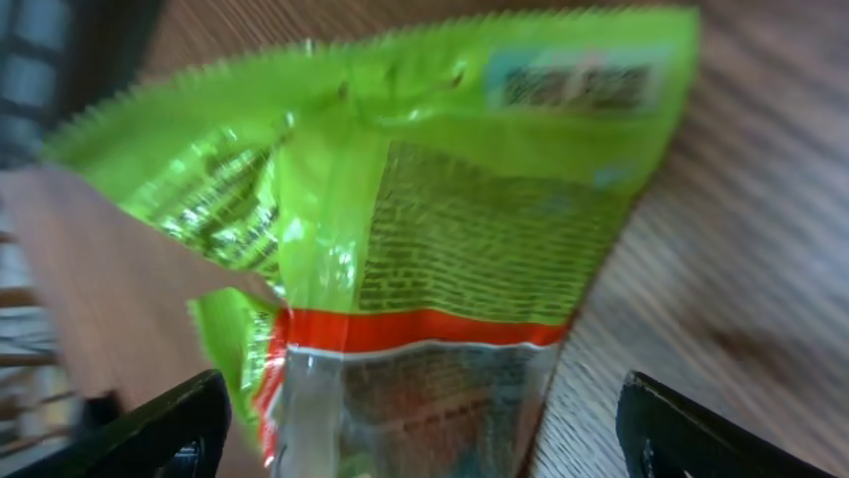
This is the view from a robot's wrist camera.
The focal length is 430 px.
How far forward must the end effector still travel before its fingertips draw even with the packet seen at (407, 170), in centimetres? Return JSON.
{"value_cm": 1.5}
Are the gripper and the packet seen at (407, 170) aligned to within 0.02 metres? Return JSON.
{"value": false}
